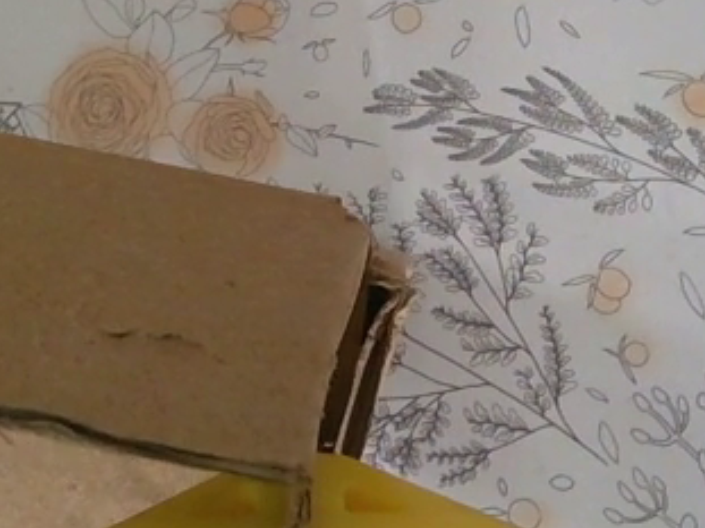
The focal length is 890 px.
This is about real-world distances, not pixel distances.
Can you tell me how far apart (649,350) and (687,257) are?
0.029 m

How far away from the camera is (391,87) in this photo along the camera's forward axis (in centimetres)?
26.7

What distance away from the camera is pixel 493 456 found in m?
0.260

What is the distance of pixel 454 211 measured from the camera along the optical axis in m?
0.264

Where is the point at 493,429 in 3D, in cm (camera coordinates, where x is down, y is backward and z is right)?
(4.6, -26.1, 3.9)

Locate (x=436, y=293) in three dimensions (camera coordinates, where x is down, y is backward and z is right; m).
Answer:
(0.008, -0.264, 0.024)

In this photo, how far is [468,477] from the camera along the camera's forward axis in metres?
0.261

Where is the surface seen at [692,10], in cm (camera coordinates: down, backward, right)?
(-7.5, -26.2, 10.1)

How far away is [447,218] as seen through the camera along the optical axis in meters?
0.264

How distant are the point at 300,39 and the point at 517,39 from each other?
0.217 ft

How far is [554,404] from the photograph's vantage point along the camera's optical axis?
260mm

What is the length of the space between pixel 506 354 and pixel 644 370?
0.125 ft

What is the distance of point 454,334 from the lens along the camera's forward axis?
0.862 feet

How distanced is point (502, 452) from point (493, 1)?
0.133 m

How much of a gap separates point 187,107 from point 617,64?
0.429 feet

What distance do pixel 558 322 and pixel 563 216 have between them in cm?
3.1

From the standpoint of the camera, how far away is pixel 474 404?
0.261 m

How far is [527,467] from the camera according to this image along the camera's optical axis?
0.260 m
